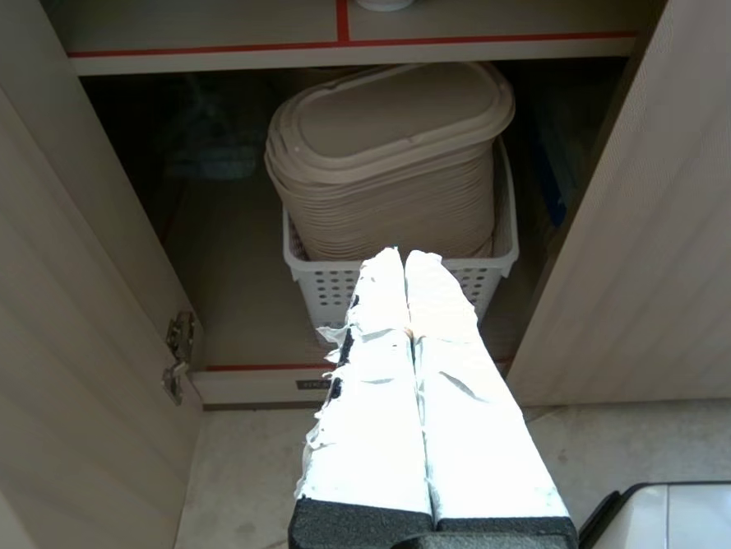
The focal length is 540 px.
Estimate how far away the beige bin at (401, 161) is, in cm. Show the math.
Actual span ≈ 23.0 cm
Opposite edges: (266, 165), (492, 159)
Span in pixels = √((492 − 266)² + (165 − 159)²) = 226 px
Depth = focal length × actual span ÷ span in pixels = 540 × 23.0 ÷ 226 = 55.0 cm
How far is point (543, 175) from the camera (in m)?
0.652
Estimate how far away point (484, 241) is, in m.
0.631
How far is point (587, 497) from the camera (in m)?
0.703
